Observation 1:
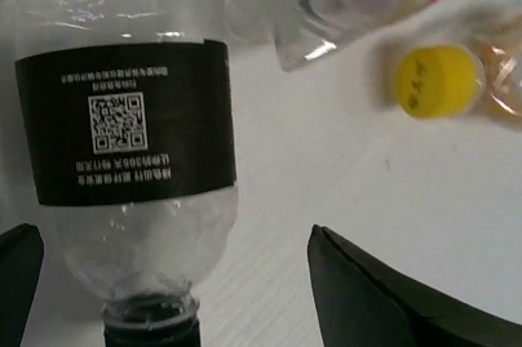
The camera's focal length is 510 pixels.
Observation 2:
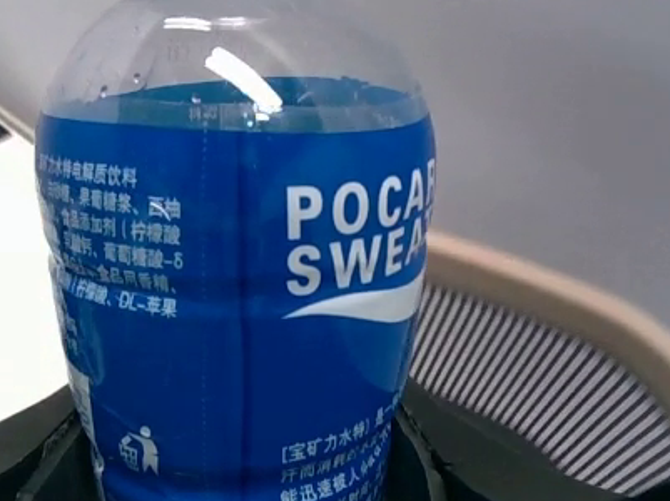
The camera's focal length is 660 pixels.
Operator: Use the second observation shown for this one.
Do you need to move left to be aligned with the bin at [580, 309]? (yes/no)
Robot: no
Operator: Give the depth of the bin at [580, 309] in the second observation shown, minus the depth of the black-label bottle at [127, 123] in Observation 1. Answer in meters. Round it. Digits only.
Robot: 0.18
